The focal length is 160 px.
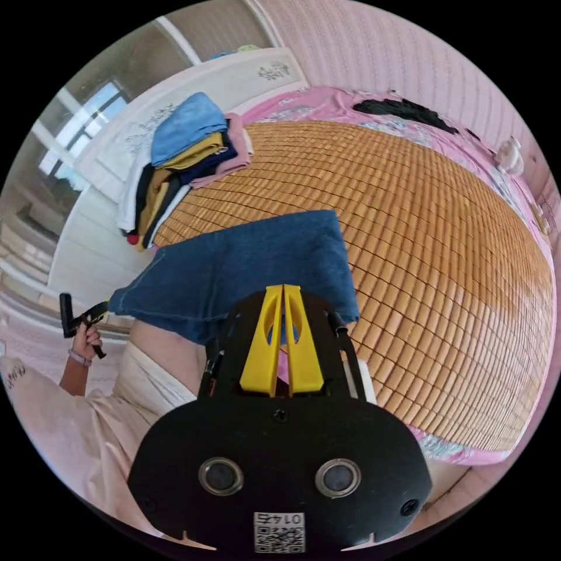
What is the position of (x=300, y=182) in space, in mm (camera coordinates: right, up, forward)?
(52, 298, 416)

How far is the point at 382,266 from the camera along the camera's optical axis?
0.964 ft

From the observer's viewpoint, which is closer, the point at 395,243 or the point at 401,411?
the point at 401,411

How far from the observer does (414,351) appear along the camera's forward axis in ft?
0.757

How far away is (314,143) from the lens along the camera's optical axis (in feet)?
1.545

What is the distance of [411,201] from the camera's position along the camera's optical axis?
1.043ft

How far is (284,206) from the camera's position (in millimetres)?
397

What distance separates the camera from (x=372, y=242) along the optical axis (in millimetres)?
312

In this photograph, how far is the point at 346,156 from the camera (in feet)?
1.349

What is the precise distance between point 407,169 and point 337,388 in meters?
0.624

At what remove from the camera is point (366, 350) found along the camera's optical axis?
0.258 m

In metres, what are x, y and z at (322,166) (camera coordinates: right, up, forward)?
(0.124, 0.369, 0.418)

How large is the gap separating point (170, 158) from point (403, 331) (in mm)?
803

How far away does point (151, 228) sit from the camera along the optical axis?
525 millimetres

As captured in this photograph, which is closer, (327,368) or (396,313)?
(327,368)

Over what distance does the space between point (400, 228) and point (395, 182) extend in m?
0.174

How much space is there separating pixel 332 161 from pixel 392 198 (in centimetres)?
22.6

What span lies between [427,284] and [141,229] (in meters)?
0.924

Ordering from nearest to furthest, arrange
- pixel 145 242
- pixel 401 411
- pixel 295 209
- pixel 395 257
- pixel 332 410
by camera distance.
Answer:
1. pixel 332 410
2. pixel 401 411
3. pixel 395 257
4. pixel 295 209
5. pixel 145 242

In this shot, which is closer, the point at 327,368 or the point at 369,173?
the point at 327,368

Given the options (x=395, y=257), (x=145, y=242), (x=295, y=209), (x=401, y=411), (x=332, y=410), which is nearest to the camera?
(x=332, y=410)

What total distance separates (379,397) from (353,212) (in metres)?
0.394

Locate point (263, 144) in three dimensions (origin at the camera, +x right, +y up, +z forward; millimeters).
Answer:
(-79, 618, 553)
